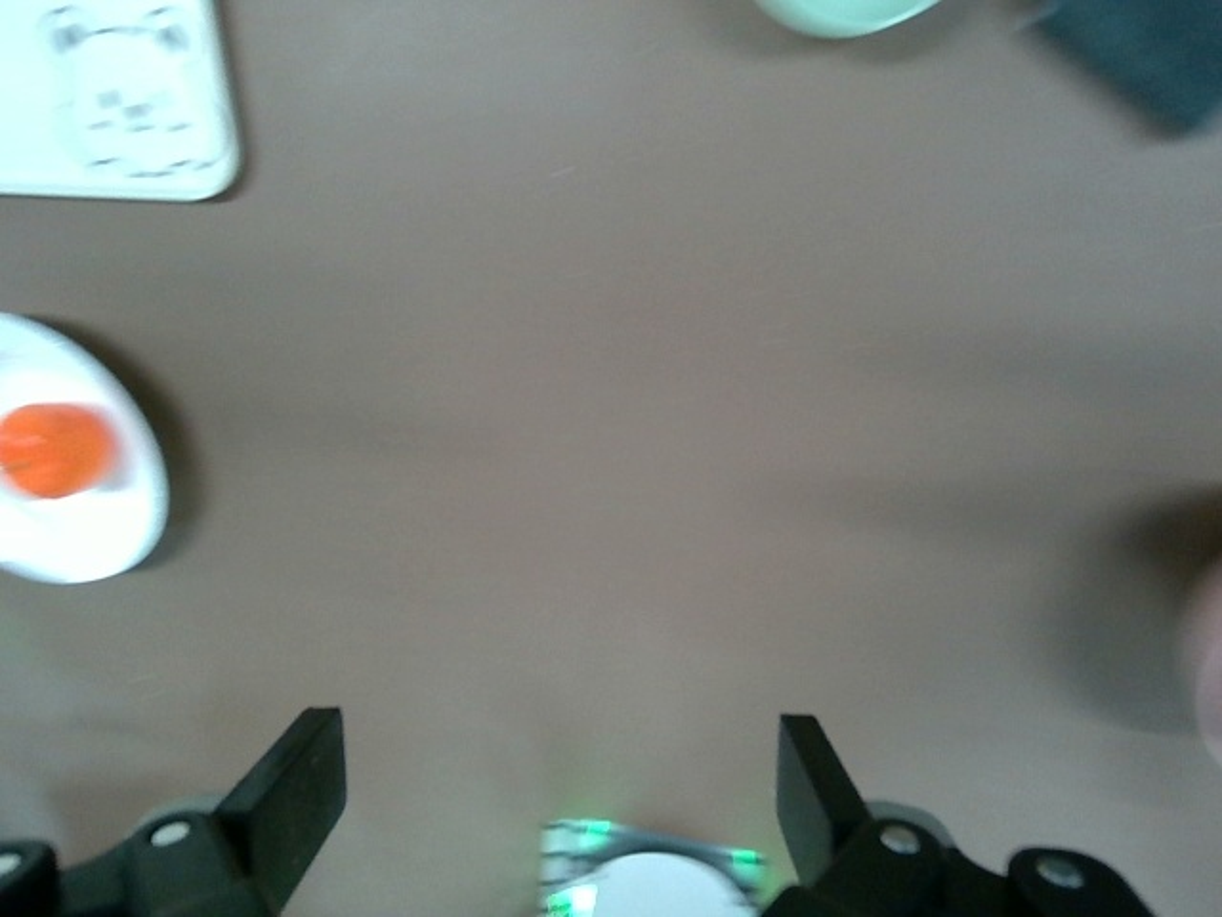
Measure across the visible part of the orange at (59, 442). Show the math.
Actual size: about 6.9 cm
Endpoints: (59, 404), (59, 497)
Apparent size = 497 - 404 = 93 px
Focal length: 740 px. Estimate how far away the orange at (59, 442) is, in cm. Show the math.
Depth = focal length * actual size / apparent size = 740 * 6.9 / 93 = 54.9 cm
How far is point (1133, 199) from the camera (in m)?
0.412
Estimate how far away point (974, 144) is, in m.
0.414
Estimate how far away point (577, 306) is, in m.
0.485
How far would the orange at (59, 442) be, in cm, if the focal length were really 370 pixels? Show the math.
Depth = focal length * actual size / apparent size = 370 * 6.9 / 93 = 27.5 cm
